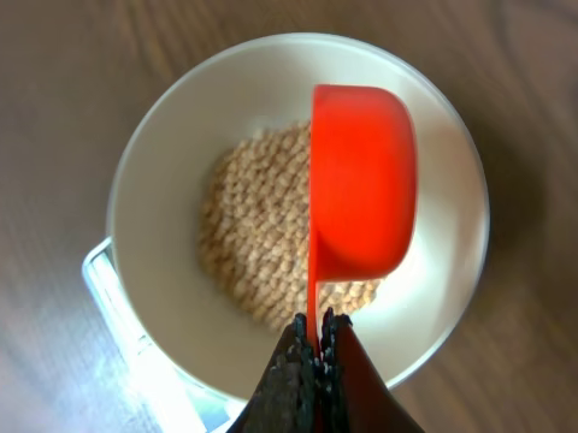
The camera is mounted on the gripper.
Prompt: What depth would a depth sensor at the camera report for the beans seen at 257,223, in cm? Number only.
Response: 22.9

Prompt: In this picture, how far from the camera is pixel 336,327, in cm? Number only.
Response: 8.4

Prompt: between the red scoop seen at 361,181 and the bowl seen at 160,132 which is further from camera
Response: bowl

